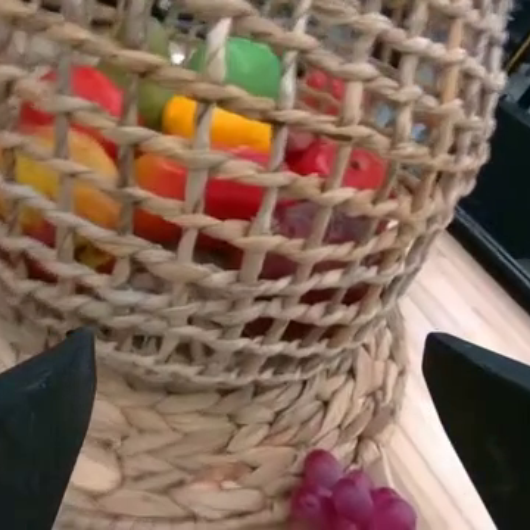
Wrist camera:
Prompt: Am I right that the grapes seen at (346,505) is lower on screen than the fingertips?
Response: Yes.

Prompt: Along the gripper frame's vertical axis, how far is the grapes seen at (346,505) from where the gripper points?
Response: Down by 0.107 metres.

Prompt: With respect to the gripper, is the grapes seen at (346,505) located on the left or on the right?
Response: Right.

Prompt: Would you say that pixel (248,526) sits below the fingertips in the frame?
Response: Yes.

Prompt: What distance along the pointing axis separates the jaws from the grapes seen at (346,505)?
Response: Roughly 0.055 metres.

